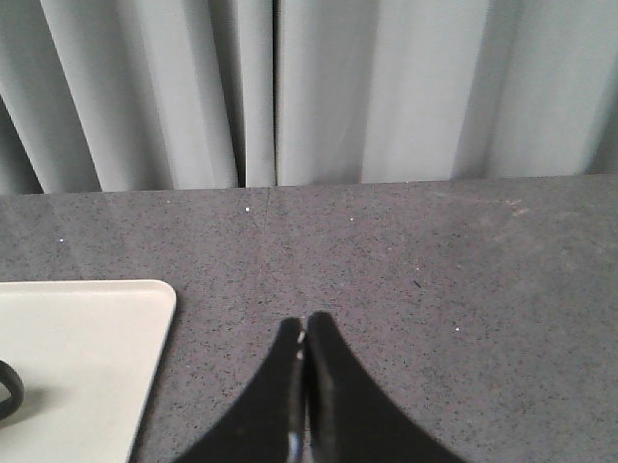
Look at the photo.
Q: How far does the spot at (x=573, y=290) lie from the point of view of this shot in millimetres? Answer in JSON.
A: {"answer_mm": 494}
Q: Can you tell how far the spot at (x=242, y=121) is from the camera in millimetres? Answer in JSON.
A: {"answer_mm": 624}
Q: Can you estimate how far the spot at (x=242, y=121) is from the spot at (x=337, y=64) in millimetres? Answer in JSON.
A: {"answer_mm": 141}
Q: How far does the camera sit from the spot at (x=362, y=246) in millimetres? Answer in JSON.
A: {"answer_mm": 557}
Q: How far is the spot at (x=26, y=208) from me, looking through this camera in millimetres? Answer in JSON.
A: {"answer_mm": 642}
